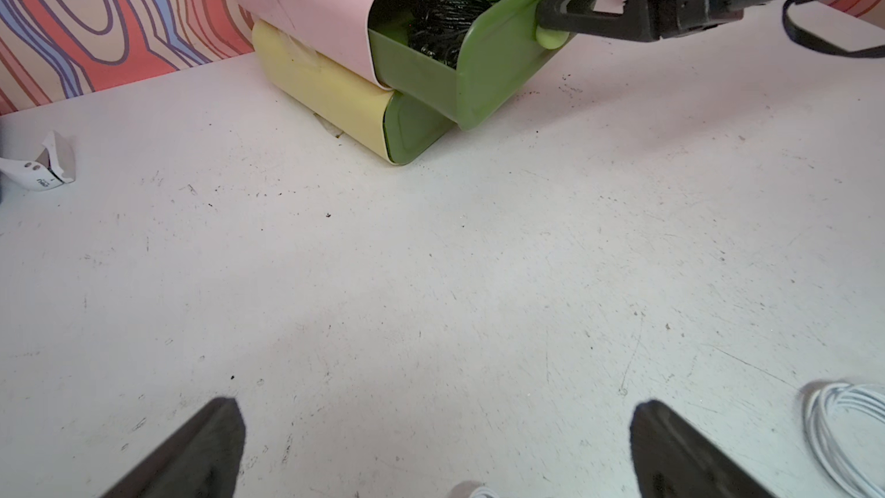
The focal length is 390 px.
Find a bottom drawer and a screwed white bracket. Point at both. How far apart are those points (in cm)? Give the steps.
Bottom drawer: at (375, 114), depth ≈ 30.9 cm
Screwed white bracket: at (46, 172), depth ≈ 34.1 cm
Difference across the image ≈ 29.7 cm
Depth difference = 34.1 - 30.9 = 3.2 cm
Distance = √(difference across the image² + depth difference²) = √(29.7² + 3.2²) = 29.9 cm
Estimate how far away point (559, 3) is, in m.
0.26
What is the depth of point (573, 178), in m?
0.34
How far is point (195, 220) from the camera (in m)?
0.33
